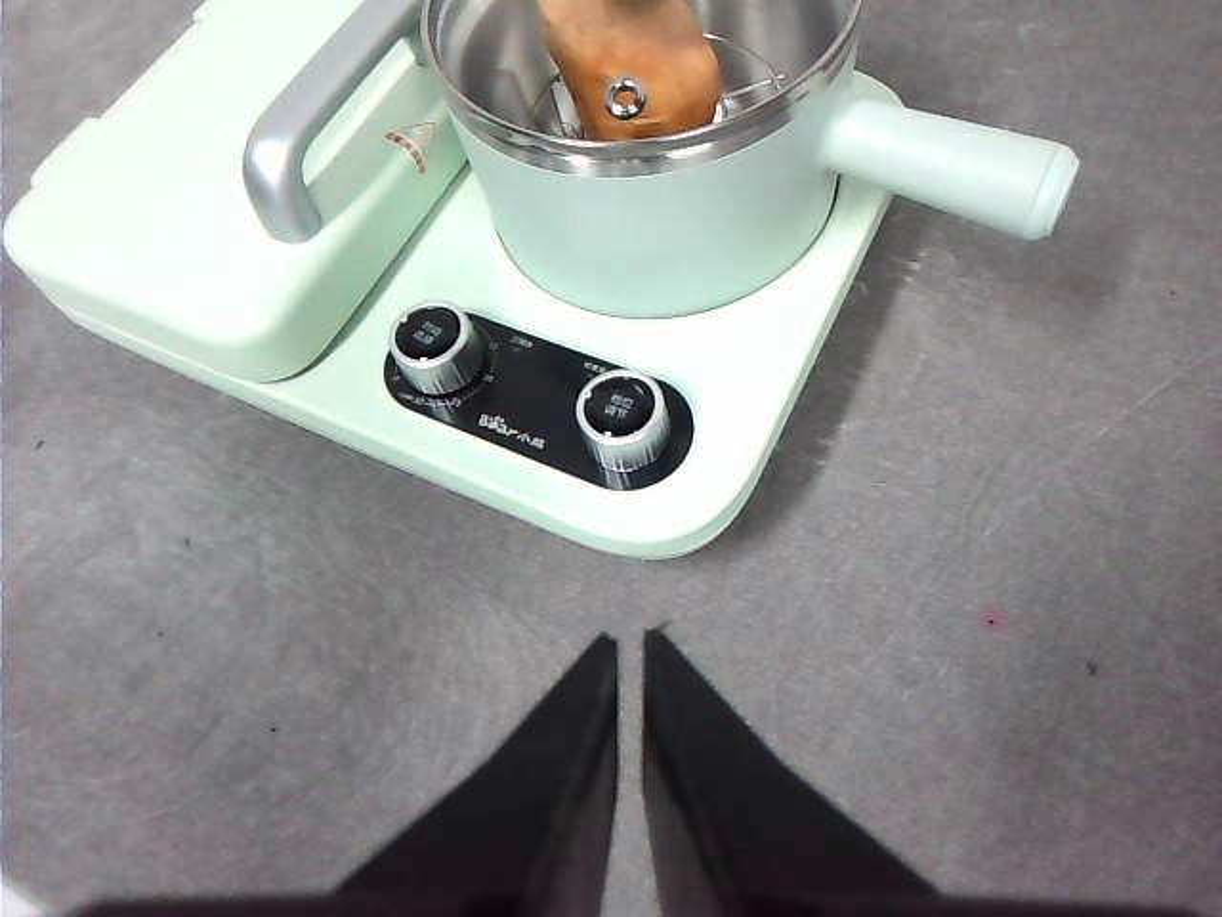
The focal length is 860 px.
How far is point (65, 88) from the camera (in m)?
0.579
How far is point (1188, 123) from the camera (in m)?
0.434
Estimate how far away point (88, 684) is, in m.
0.371
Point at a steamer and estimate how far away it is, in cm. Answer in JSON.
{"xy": [669, 218], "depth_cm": 30.2}
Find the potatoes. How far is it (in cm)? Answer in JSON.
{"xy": [621, 58], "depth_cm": 30.9}
